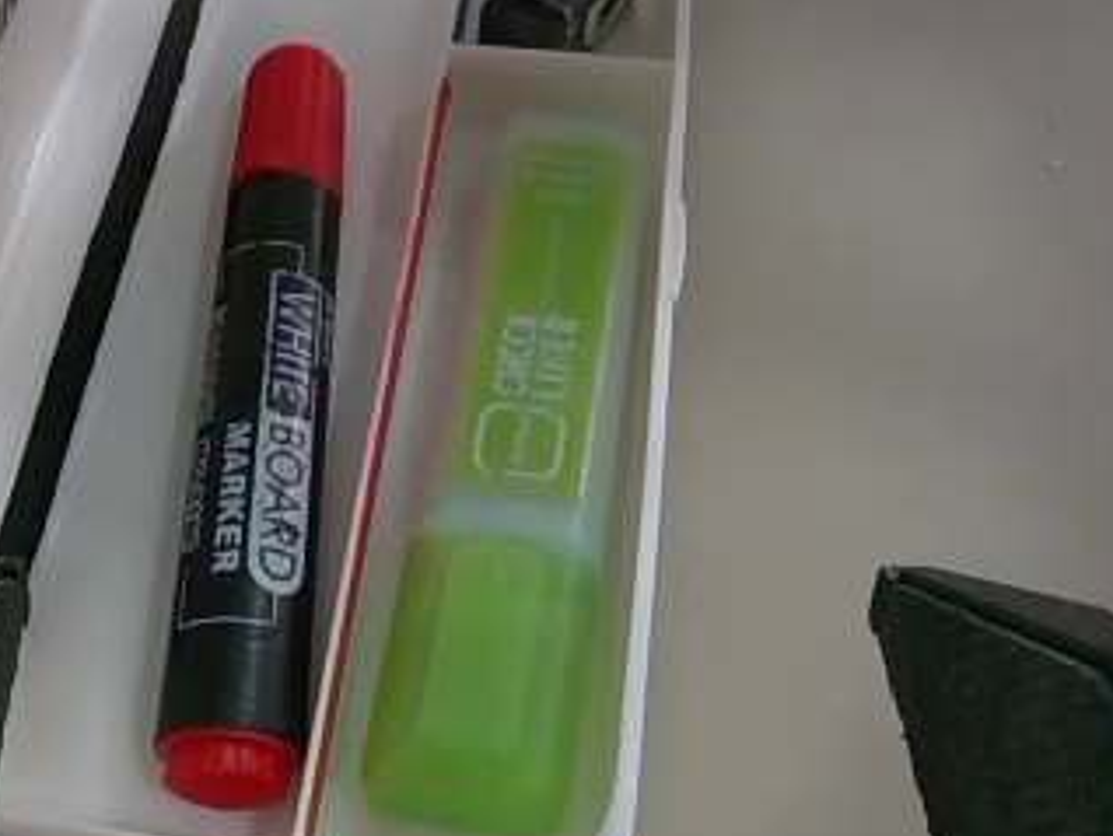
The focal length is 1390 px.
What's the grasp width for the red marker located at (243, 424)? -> 16 mm wide.
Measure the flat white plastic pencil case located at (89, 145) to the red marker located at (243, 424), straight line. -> About 71 mm.
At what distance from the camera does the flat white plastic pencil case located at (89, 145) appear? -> The depth is 222 mm.
